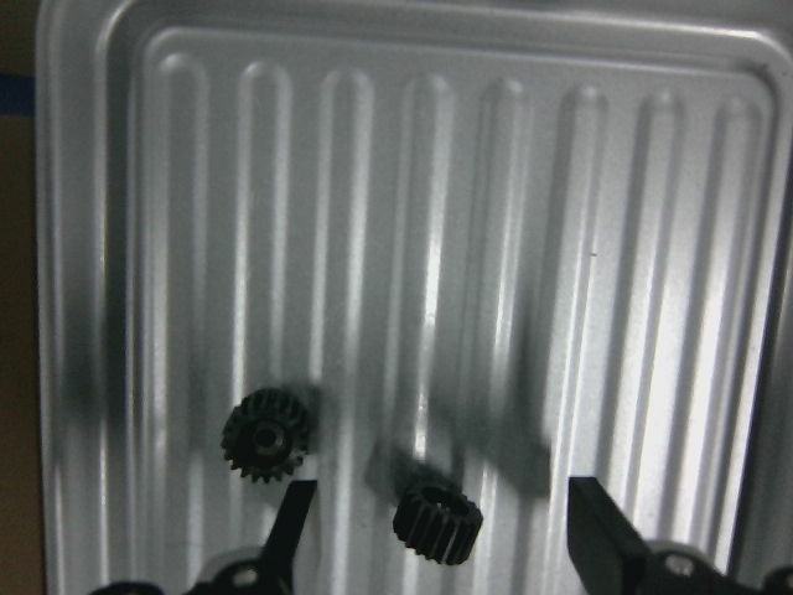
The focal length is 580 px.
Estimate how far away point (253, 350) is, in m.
0.15
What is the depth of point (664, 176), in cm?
15.2
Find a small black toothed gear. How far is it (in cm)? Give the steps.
Pixel: (265, 430)
Opposite edges: (265, 388), (265, 481)
Apparent span = 481 - 388 = 93 px
Real span ≈ 2.3 cm
Distance = focal length × real span / apparent span = 580 × 2.3 / 93 = 14.3 cm
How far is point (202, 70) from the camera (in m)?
0.14
